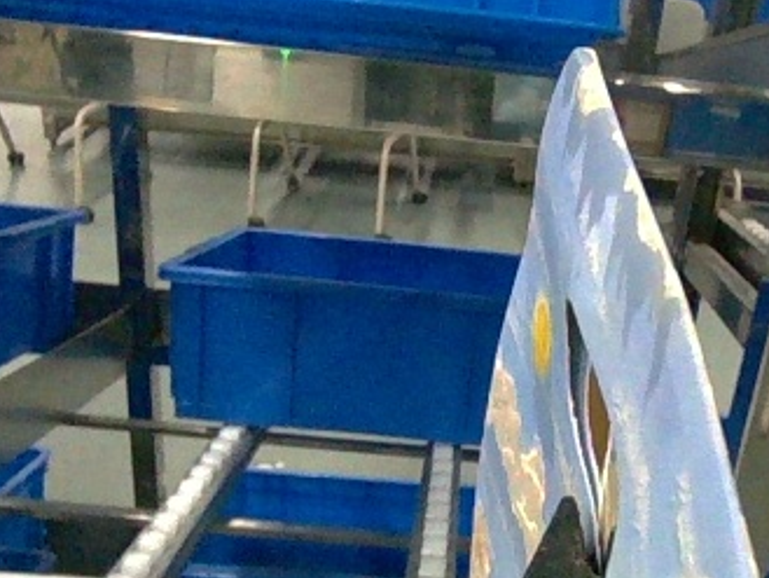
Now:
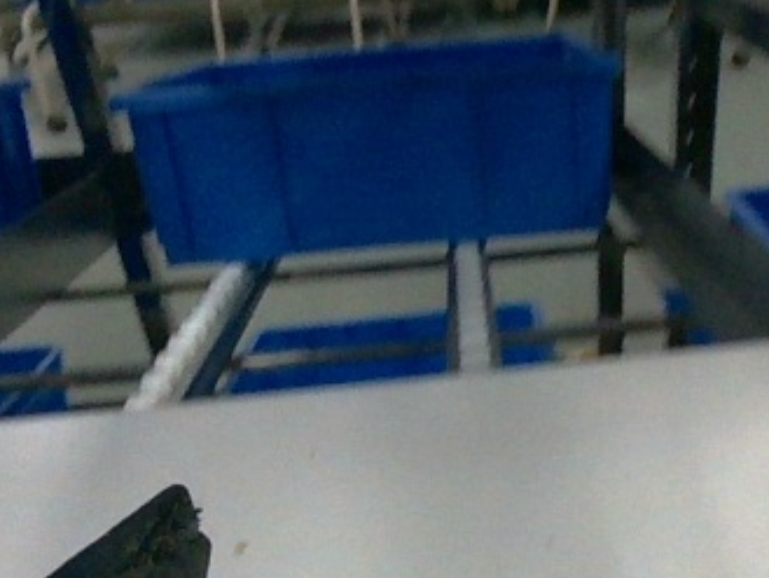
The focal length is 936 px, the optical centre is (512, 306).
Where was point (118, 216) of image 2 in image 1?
[134, 345]
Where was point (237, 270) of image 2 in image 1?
[237, 432]
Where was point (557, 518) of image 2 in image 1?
out of view
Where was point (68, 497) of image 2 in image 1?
out of view
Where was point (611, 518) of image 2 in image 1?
out of view
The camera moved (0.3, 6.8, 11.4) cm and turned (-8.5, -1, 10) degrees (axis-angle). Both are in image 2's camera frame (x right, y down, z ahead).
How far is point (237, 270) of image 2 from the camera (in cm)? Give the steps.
Match in image 1: (237, 432)
Lens distortion: small
With the camera's turn undone = (237, 432) rotated by (8.5, 1, -10) degrees = (271, 336)
Parallax in y = 336 - 270 = 66 px
Pixels from centre = 336 - 306 = 30 px
Depth = (focal length · move down - pixels from centre · move ahead) / parallax = (936 · 6.8 - 30 · 11.4) / 66 = (6364.8 - 342) / 66 = 6022.8 / 66 = 91.3 cm
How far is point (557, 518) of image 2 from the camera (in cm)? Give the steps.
Match in image 1: out of view, so can't triangulate
Depth by eye ≈ 41.6 cm
